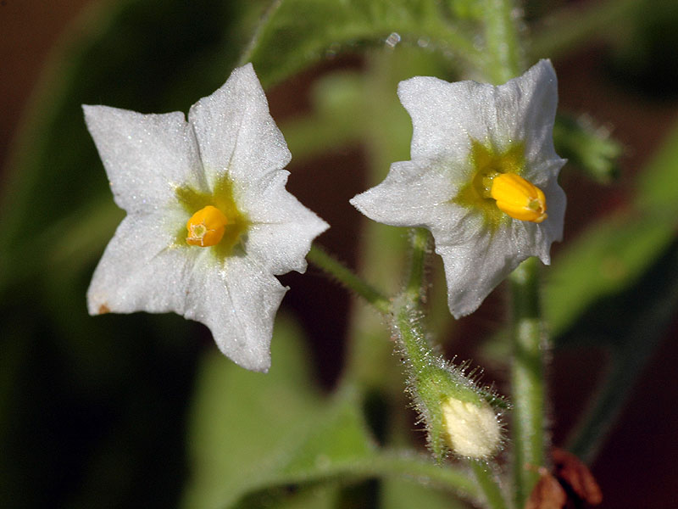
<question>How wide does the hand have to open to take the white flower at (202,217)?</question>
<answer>1.4 cm.</answer>
